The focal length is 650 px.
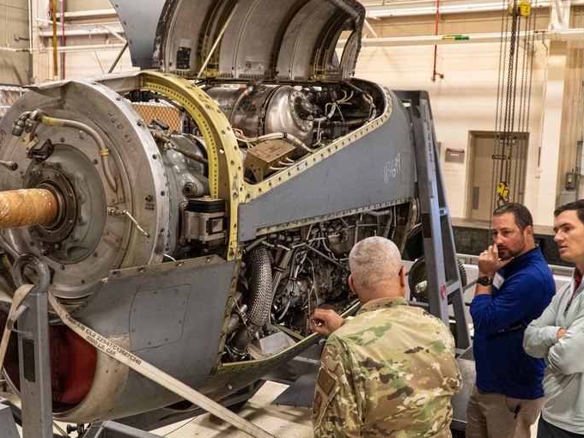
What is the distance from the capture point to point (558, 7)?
880cm

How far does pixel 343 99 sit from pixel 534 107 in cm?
545

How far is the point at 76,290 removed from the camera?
292 centimetres

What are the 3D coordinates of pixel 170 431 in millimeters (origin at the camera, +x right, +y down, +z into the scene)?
(-866, 1516, 4694)

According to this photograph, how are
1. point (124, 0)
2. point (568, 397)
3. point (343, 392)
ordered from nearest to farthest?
point (343, 392) → point (568, 397) → point (124, 0)

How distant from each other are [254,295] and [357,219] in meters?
1.24

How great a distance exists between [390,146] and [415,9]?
246 inches

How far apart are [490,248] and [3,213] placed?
2.17 m

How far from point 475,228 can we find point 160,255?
516 centimetres

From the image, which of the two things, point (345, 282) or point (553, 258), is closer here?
point (345, 282)

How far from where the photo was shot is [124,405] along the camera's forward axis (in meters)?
2.91

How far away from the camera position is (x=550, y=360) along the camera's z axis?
2.68 m

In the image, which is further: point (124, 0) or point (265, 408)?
point (265, 408)

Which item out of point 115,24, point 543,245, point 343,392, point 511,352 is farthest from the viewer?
point 115,24

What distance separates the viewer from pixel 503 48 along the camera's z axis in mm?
8935

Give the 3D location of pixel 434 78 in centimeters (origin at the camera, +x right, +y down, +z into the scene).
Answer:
(214, -210, 973)

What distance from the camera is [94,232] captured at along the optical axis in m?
2.90

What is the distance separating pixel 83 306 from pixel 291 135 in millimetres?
1842

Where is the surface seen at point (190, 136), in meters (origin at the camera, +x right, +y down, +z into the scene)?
(-0.52, -0.43, 3.36)

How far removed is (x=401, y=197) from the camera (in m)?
4.61

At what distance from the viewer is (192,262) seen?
2823mm

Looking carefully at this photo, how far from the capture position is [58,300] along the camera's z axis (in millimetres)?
2937
